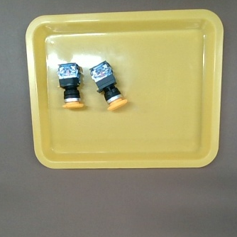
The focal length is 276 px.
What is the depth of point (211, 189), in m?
0.529
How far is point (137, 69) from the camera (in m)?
0.496
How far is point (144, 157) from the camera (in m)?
0.521
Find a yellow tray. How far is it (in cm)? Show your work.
Position in the image: (177, 95)
Edge pixels: (29, 90), (221, 88)
Span in pixels = √((221 - 29)² + (90 - 88)²) = 192 px
Real span ≈ 33.7 cm
Distance = focal length × real span / span in pixels = 276 × 33.7 / 192 = 48.4 cm
